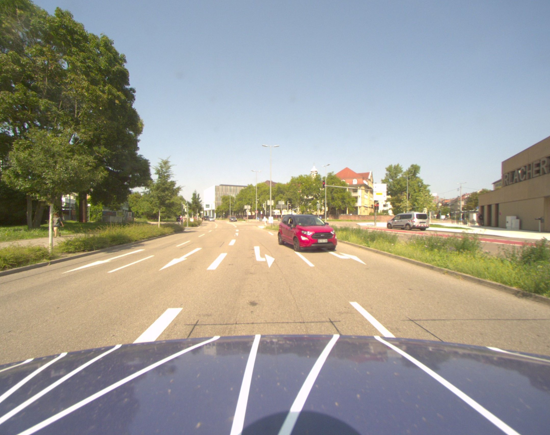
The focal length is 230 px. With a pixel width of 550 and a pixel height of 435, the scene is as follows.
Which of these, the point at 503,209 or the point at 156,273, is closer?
the point at 156,273

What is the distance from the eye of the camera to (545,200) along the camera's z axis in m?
20.3

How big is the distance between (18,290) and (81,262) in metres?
3.70

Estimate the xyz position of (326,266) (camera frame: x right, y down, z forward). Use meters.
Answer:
(1.65, 1.59, 7.70)

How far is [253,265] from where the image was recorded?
7958 mm

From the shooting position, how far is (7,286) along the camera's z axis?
18.4ft

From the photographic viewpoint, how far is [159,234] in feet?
56.6

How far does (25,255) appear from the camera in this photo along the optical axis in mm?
7411

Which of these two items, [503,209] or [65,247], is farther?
[503,209]

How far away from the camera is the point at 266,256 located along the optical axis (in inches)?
381

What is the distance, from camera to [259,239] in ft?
52.4

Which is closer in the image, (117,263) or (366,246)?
(117,263)

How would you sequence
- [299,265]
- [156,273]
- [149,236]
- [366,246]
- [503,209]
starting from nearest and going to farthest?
[156,273]
[299,265]
[366,246]
[149,236]
[503,209]

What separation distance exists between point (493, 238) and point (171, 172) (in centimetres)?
2553

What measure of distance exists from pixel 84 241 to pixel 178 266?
6.13 meters

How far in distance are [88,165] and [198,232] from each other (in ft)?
50.2

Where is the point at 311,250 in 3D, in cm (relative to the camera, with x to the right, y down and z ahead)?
(164, 154, 1094)

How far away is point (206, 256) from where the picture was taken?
9.93m

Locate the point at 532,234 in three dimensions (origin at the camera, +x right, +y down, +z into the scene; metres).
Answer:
(19.58, 1.28, 19.36)

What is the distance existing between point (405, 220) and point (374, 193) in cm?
1053

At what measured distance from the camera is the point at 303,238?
32.3 feet

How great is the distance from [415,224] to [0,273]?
27.6 metres

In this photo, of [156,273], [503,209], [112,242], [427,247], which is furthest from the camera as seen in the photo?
[503,209]
